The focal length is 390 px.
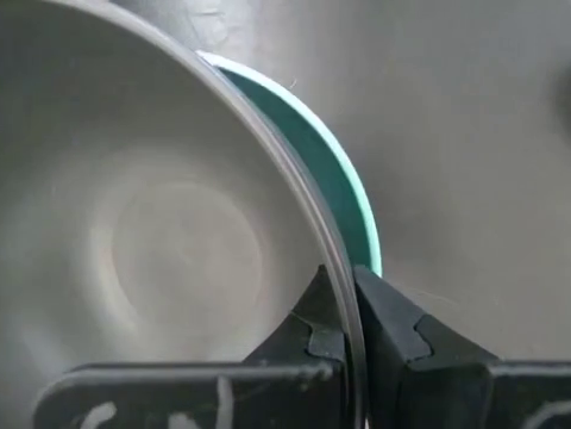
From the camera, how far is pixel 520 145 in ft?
0.648

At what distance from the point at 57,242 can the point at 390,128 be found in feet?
0.534

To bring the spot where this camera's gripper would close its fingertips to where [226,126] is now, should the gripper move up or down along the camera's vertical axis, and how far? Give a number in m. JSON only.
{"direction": "up", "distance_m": 0.045}

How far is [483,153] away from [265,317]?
148mm

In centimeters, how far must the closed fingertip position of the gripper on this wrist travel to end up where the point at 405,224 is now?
11.1

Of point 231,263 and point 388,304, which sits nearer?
point 388,304

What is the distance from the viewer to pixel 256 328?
136 mm

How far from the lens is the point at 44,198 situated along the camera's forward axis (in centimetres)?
13.9

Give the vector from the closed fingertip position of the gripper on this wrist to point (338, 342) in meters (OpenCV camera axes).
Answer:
(-0.009, 0.001, -0.045)

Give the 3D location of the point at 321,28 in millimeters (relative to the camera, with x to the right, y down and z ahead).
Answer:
(20, -101, 208)

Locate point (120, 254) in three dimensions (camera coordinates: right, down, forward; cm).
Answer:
(-6.1, 1.5, 14.7)

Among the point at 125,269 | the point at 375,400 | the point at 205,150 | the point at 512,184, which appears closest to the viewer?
the point at 375,400

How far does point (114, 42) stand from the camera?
0.101 m

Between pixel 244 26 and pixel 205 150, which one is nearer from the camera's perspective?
pixel 205 150

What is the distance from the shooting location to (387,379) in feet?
0.220

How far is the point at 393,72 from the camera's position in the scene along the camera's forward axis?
0.204 m

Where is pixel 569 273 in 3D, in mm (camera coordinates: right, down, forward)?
(154, 32, 197)

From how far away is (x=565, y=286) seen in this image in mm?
198

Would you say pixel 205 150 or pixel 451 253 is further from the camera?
pixel 451 253

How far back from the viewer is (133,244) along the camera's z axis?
14.5 cm

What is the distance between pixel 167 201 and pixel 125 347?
0.059 metres

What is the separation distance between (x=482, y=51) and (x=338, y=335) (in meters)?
0.195

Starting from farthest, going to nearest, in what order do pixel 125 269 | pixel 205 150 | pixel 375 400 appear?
pixel 125 269, pixel 205 150, pixel 375 400

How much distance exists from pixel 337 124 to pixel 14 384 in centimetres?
17.9

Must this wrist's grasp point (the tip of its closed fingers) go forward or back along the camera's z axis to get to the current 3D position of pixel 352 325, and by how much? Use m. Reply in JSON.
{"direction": "back", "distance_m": 0.031}

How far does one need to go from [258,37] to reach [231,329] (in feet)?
0.511

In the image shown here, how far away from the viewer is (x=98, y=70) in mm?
111
